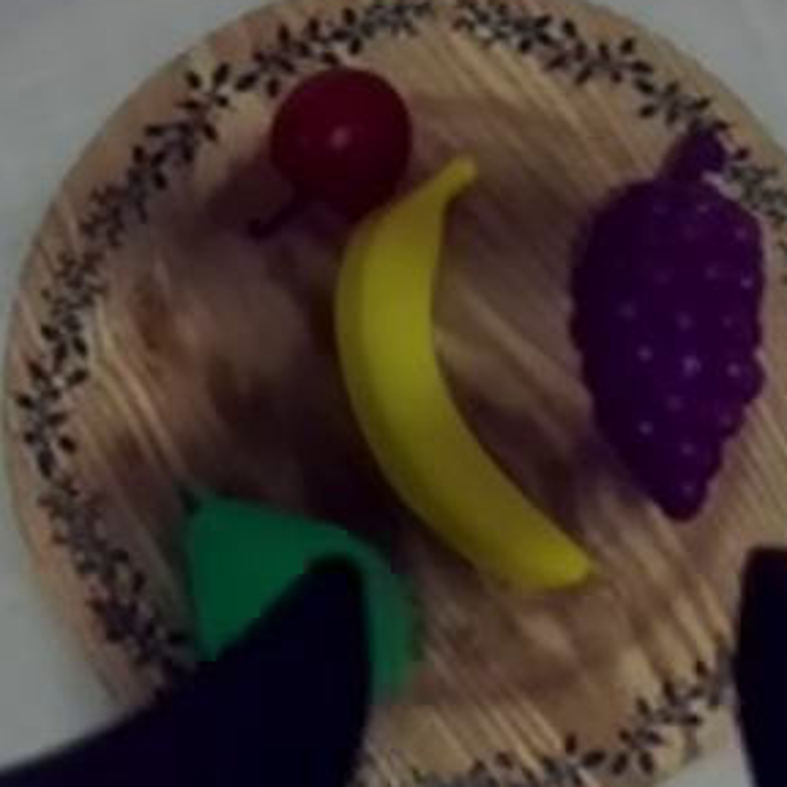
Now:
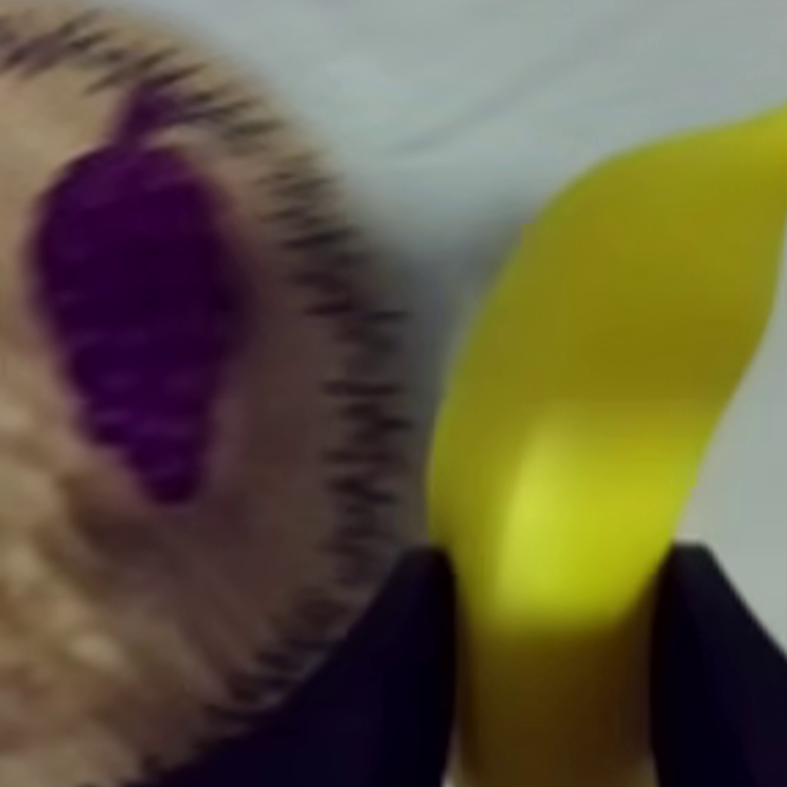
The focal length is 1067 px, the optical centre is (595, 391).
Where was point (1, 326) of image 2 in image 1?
[514, 313]
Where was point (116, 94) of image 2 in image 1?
[674, 128]
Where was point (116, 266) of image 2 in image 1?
[687, 298]
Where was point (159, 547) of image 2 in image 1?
[619, 549]
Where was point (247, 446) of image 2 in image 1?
[719, 478]
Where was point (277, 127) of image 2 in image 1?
out of view
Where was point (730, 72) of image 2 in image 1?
out of view
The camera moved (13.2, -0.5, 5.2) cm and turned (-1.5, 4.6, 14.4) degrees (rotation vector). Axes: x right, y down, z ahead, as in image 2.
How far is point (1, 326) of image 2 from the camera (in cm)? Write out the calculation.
In image 1: (514, 313)
Lens distortion: too large to triangulate
Depth ~ 31.3 cm
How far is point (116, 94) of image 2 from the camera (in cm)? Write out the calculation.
In image 1: (674, 128)
Lens distortion: too large to triangulate
Depth ~ 32.8 cm
